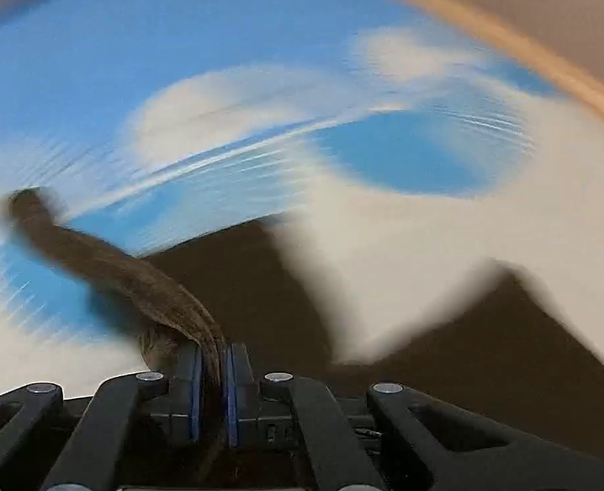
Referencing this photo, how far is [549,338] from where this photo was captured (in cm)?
34.0

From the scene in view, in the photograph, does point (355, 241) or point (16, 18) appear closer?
point (355, 241)

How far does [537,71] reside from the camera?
0.573m

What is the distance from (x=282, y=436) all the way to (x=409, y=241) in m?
0.329

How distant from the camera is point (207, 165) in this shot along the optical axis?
1.500 ft

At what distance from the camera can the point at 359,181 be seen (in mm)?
452

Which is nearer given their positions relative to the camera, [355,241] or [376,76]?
[355,241]

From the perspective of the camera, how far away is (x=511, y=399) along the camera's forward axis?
307 millimetres

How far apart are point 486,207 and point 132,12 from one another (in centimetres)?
64.7

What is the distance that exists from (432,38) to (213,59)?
12.48 inches

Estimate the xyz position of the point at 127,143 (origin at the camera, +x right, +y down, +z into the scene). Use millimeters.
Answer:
(-177, -106, 480)

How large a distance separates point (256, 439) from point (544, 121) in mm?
566

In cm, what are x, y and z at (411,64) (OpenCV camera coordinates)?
(15.0, -23.3, 61.0)

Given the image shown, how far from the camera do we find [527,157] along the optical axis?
1.599 ft

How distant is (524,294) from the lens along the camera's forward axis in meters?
0.369

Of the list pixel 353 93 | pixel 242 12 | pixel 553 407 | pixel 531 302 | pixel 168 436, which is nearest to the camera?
pixel 168 436

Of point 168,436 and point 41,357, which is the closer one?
point 168,436

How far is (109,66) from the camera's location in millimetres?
601

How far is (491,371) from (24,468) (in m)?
0.318

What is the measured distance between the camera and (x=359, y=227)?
1.350 ft

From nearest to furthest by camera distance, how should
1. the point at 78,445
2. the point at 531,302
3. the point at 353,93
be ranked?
the point at 78,445 → the point at 531,302 → the point at 353,93

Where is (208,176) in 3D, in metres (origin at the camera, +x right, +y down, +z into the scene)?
(-0.085, -0.064, 0.447)
